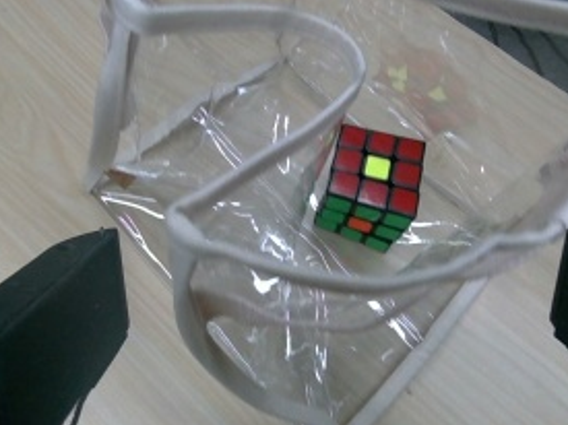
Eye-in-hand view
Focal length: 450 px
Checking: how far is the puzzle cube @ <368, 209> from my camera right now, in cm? approx. 27.3 centimetres
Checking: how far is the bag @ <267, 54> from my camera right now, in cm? approx. 39.6 centimetres
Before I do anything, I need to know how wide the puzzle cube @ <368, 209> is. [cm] approx. 5.5 centimetres
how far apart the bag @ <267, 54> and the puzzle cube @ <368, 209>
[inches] approx. 7.7 inches
